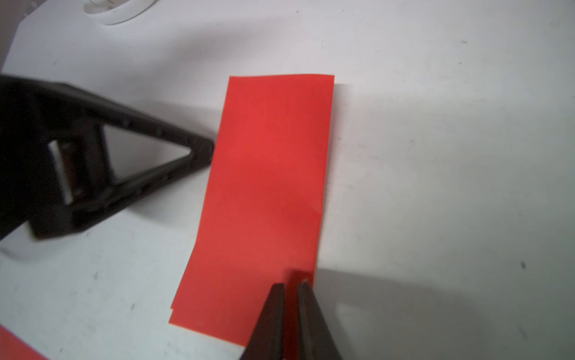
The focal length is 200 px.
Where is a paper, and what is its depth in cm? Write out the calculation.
Position in the image: (258, 233)
Edge pixels: (205, 195), (320, 219)
Span in pixels = sqrt((320 - 205)^2 + (219 - 195)^2) = 117 px
Real span ≈ 7.0 cm
Distance = focal length * real span / span in pixels = 200 * 7.0 / 117 = 12.0 cm
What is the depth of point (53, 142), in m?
0.086
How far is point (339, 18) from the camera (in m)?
0.179
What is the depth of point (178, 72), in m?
0.193
